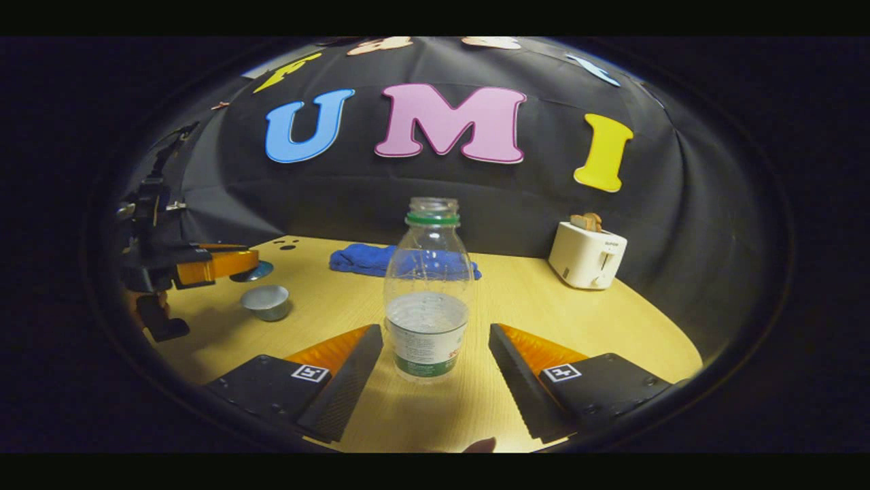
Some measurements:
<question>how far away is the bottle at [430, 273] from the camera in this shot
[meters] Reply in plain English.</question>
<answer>Relative to the camera, the bottle at [430, 273] sits at a depth of 0.153 m.</answer>
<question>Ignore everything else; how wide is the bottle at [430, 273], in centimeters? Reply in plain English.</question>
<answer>To fit around the bottle at [430, 273], the fingers should spread 6.7 cm.</answer>
